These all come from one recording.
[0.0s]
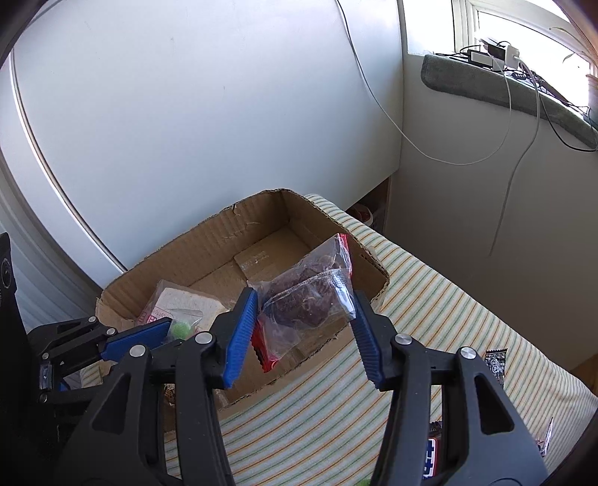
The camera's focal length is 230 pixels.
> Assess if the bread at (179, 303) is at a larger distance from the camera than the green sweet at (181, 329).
yes
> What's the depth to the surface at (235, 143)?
258 millimetres
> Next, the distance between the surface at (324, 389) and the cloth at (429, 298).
131 millimetres
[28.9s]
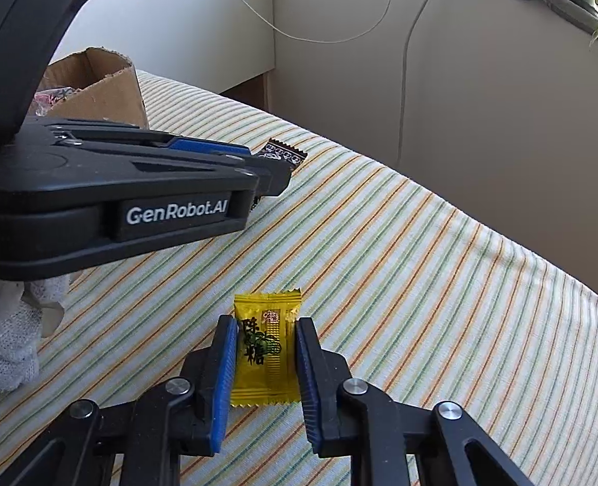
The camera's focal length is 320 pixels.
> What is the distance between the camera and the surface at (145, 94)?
281 millimetres
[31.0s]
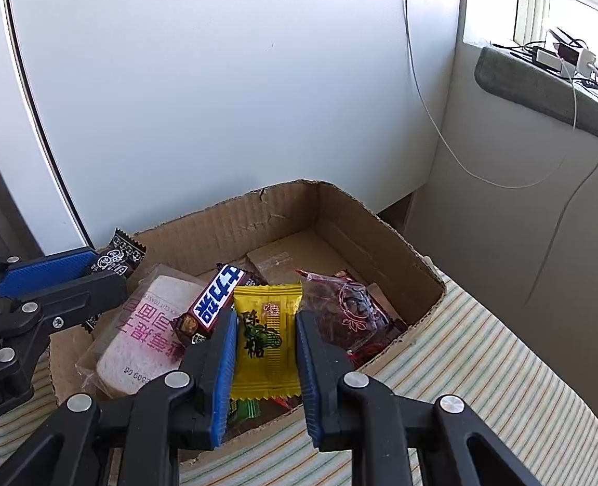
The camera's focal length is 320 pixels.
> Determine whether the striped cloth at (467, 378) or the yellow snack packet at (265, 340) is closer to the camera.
the yellow snack packet
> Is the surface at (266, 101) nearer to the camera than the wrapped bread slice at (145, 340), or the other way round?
the wrapped bread slice at (145, 340)
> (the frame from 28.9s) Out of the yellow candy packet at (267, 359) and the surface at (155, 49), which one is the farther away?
the surface at (155, 49)
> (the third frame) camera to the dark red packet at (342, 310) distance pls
205 millimetres
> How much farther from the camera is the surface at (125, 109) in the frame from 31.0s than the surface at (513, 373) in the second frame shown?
78 millimetres
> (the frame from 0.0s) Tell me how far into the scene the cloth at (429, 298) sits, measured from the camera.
196 millimetres
